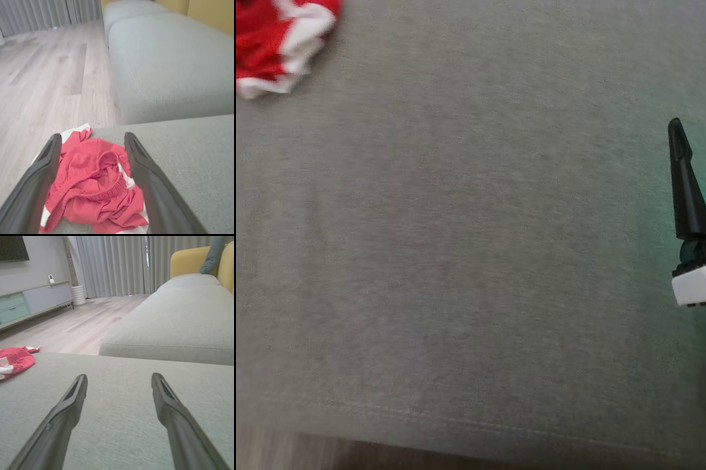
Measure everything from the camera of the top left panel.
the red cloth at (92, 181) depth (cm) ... 24.2
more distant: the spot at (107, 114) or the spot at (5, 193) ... spot at (107, 114)
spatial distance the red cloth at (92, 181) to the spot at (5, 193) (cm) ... 62.6
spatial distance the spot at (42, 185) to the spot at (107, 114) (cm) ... 92.3
